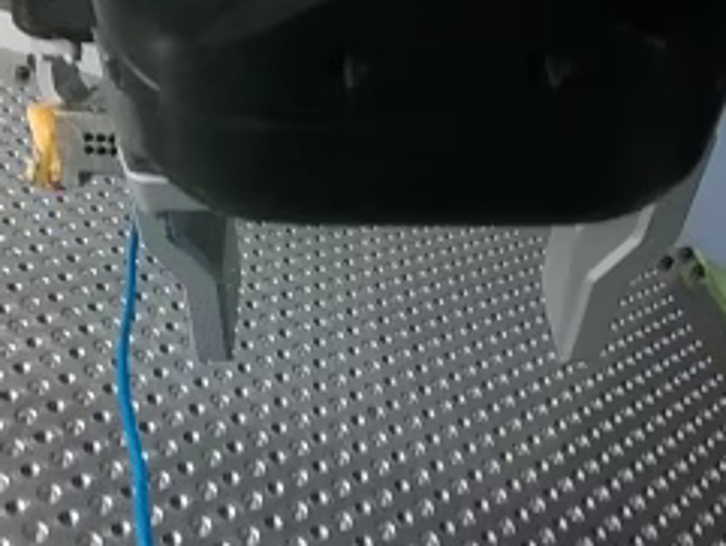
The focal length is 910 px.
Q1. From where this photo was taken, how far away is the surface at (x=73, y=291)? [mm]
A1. 470mm

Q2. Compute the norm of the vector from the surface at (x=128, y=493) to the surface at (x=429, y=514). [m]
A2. 0.135m

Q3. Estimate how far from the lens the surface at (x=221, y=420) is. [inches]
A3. 16.5in

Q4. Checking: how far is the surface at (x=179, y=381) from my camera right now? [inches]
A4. 17.1in

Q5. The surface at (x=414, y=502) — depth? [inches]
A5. 16.5in

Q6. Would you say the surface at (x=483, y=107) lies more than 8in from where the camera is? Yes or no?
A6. No

